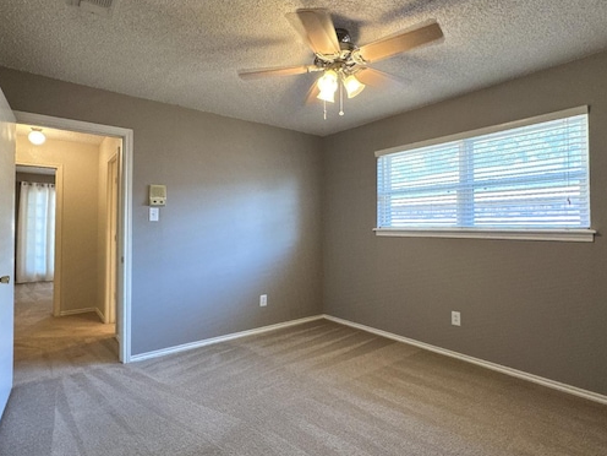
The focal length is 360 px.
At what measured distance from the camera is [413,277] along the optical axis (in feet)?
11.8

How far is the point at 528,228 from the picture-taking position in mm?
2770

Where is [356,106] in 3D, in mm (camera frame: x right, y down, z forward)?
(527, -1178, 3551)

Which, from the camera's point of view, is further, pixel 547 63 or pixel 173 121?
pixel 173 121

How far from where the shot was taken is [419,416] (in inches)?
86.6

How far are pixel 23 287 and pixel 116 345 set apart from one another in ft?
17.1

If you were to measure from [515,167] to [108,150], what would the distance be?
4.75 m

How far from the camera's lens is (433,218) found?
348 cm

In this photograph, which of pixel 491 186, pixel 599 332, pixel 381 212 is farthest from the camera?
pixel 381 212

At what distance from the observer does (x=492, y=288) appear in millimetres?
2972

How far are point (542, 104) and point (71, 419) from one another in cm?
394

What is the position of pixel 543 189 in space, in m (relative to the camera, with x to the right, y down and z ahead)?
(1.85, -0.29, 2.71)

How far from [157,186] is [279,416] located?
232cm

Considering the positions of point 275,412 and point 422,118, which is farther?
point 422,118

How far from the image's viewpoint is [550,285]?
8.63 ft

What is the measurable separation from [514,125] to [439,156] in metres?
0.70

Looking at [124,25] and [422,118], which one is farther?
[422,118]

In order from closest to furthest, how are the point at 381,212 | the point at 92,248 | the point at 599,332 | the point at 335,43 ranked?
the point at 335,43, the point at 599,332, the point at 381,212, the point at 92,248

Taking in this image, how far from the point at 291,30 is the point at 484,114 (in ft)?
6.06

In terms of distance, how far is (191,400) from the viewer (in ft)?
8.05

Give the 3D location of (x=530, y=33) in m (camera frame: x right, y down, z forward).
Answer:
(1.41, -1.19, 2.24)

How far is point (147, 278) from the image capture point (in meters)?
3.35

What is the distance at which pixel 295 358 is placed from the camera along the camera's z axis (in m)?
3.23
